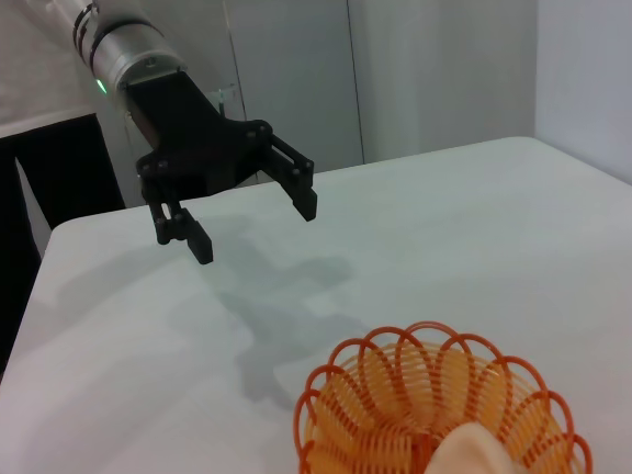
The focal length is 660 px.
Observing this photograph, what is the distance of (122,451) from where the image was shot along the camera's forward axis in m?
0.408

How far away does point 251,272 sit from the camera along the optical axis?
601 mm

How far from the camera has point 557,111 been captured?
2.666 feet

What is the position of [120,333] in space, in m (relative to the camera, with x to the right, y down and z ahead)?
(-0.154, 0.076, 0.531)

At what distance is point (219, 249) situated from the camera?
0.650 m

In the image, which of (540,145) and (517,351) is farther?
(540,145)

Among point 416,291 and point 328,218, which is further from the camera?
point 328,218

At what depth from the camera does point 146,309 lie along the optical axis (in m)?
0.559

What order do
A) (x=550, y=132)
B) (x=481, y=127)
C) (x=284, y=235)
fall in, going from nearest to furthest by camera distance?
(x=284, y=235)
(x=550, y=132)
(x=481, y=127)

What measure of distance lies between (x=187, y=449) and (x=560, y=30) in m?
0.638

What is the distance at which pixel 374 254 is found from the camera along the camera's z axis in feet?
2.009

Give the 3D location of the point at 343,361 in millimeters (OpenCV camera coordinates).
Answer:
(16, 71, 377)

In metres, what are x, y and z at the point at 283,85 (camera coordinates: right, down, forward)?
(-0.075, -0.353, 1.546)

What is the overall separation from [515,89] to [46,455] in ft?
2.397

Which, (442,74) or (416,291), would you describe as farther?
(442,74)

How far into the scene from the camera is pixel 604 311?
495 mm

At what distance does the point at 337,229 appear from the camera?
2.188 feet

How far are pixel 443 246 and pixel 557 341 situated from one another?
0.169m

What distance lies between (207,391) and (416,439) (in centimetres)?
16.1

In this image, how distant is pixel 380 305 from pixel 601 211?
10.74 inches

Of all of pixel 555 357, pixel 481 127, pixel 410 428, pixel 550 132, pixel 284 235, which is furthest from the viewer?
pixel 481 127

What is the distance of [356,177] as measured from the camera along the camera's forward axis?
800 millimetres

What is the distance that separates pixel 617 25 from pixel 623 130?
10.8 centimetres
